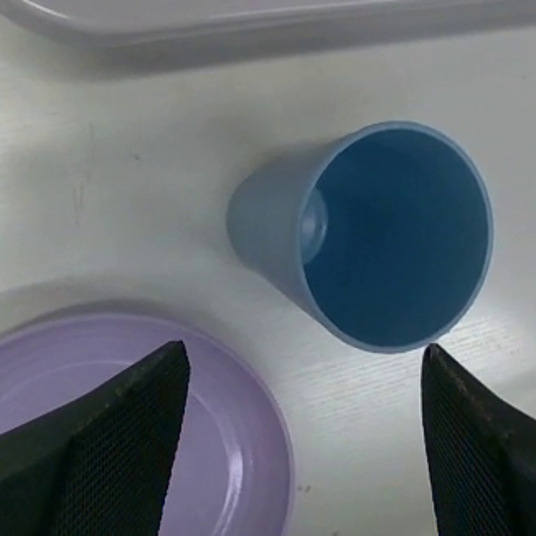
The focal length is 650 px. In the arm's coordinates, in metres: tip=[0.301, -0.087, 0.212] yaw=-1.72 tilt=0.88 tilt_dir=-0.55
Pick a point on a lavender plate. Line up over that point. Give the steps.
Lavender plate: pixel (230, 498)
Spot straight below the gripper: (148, 280)
Error right in the picture ≈ 0.042 m
Error up in the picture ≈ -0.124 m
Picture right, in the arm's axes = (cos(yaw), sin(yaw)) = (cos(-1.72), sin(-1.72)) = (-0.149, -0.989)
Picture up, in the arm's axes = (-sin(yaw), cos(yaw)) = (0.989, -0.149)
Move = error right * picture right + error up * picture up = 0.042 * (-0.149, -0.989) + (-0.124) * (0.989, -0.149) = (-0.129, -0.023) m
Goal = tip + move = (0.301, -0.087) + (-0.129, -0.023) = (0.172, -0.110) m
Length of the move = sqrt((-0.129)^2 + (-0.023)^2) = 0.131 m
Lined up already (within 0.02 m)? 0.131 >= 0.02, so no
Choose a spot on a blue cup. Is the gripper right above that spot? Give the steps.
Blue cup: pixel (368, 225)
Spot straight below the gripper: (148, 280)
Error right in the picture ≈ 0.105 m
Error up in the picture ≈ 0.029 m
Picture right, in the arm's axes = (cos(yaw), sin(yaw)) = (cos(-1.72), sin(-1.72)) = (-0.149, -0.989)
Picture up, in the arm's axes = (-sin(yaw), cos(yaw)) = (0.989, -0.149)
Move = error right * picture right + error up * picture up = 0.105 * (-0.149, -0.989) + 0.029 * (0.989, -0.149) = (0.013, -0.108) m
Goal = tip + move = (0.301, -0.087) + (0.013, -0.108) = (0.314, -0.195) m
Length of the move = sqrt(0.013^2 + (-0.108)^2) = 0.109 m
Lined up (within 0.02 m)? 0.109 >= 0.02, so no
